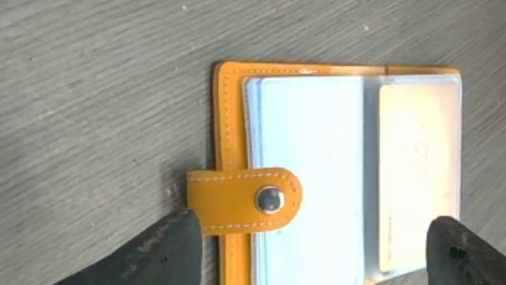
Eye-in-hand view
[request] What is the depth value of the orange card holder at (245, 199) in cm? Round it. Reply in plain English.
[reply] It's roughly 21 centimetres from the lens.
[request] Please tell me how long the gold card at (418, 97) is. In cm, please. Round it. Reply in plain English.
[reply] Roughly 9 centimetres at its longest.
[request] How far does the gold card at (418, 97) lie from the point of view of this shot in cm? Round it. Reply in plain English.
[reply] Roughly 30 centimetres.
